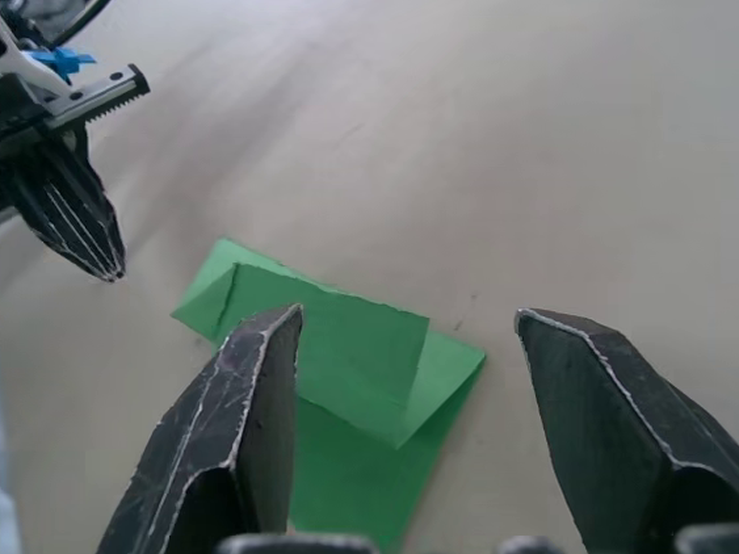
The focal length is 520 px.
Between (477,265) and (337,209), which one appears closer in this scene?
(477,265)

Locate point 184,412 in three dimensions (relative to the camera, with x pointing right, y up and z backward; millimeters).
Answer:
(-23, -17, -66)

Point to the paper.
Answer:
(352, 381)

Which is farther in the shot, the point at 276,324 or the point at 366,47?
the point at 366,47

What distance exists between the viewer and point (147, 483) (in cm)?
5.9

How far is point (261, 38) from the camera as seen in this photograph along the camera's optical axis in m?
0.315

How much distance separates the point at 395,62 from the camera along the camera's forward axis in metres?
0.236

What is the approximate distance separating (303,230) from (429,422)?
102 millimetres

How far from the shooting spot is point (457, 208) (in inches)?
7.00

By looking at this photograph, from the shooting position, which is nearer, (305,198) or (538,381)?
(538,381)

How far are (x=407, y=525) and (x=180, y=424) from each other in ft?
0.301

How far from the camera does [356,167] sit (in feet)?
0.709

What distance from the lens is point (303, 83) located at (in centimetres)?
26.8

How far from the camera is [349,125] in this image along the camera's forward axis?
0.760 feet

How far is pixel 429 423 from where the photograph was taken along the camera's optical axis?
145mm

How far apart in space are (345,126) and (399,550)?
171 millimetres

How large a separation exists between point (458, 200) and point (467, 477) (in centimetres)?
9.1

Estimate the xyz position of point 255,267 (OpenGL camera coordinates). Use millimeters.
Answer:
(-46, 4, -211)
